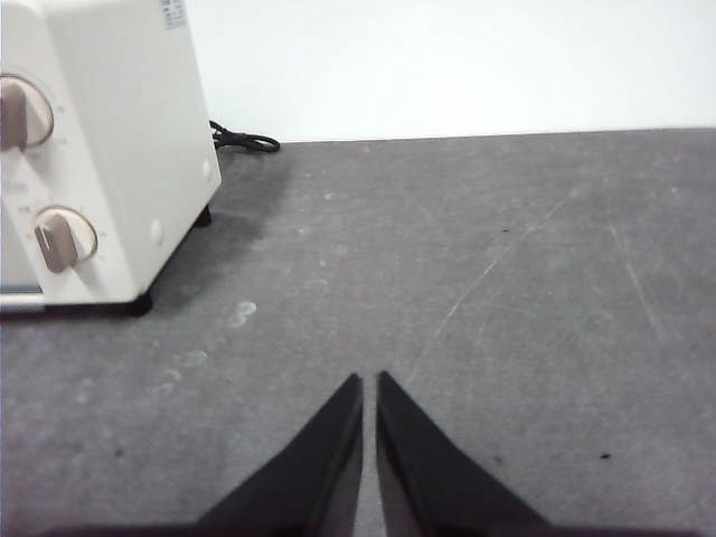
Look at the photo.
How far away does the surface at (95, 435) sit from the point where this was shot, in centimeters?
approximately 27.6 cm

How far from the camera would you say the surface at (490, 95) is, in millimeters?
approximately 657 mm

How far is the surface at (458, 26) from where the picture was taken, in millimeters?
approximately 614 mm

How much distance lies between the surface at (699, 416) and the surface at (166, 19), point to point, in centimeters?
approximately 43.4 cm

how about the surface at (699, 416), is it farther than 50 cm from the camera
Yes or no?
no

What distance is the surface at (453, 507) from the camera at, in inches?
approximately 2.7 in

